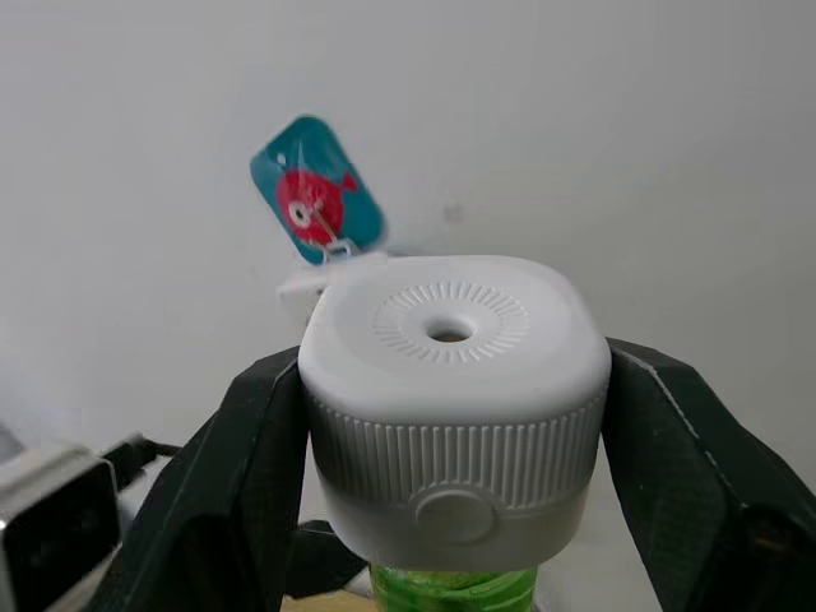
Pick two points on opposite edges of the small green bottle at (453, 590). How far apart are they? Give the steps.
True size ≈ 3.0 cm
Edge pixels: (372, 588), (532, 592)
Size in pixels = √((532 − 372)² + (592 − 588)²) = 160 px
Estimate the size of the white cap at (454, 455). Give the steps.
True size ≈ 6.6 cm
Edge pixels: (454, 256), (454, 570)
Size in pixels = 570 − 256 = 314 px
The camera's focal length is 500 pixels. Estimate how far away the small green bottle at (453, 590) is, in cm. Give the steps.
Depth = focal length × true size / size in pixels = 500 × 3.0 / 160 = 9.4 cm
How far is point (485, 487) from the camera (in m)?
0.077
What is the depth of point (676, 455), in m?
0.066
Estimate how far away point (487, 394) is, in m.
0.073
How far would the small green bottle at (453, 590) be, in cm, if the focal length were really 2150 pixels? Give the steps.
Depth = focal length × true size / size in pixels = 2150 × 3.0 / 160 = 40.3 cm
